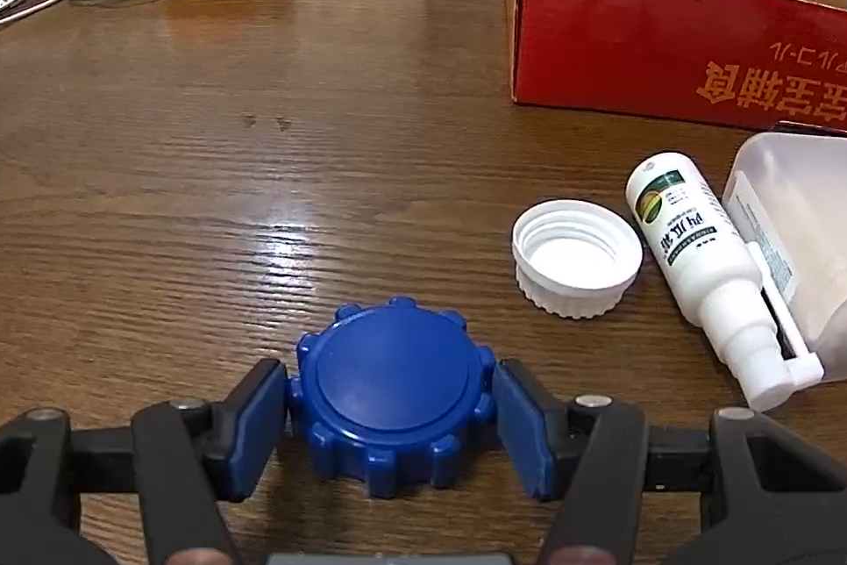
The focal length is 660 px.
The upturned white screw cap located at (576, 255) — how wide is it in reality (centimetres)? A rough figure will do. 4 cm
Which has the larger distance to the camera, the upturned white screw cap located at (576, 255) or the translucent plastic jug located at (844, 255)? the upturned white screw cap
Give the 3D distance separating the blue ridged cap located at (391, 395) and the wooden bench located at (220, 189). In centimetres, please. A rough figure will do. 13 cm
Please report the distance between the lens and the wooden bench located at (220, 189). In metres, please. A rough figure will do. 0.25 m
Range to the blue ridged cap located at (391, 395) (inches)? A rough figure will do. 6 in
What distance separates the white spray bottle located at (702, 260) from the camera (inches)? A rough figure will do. 7 in
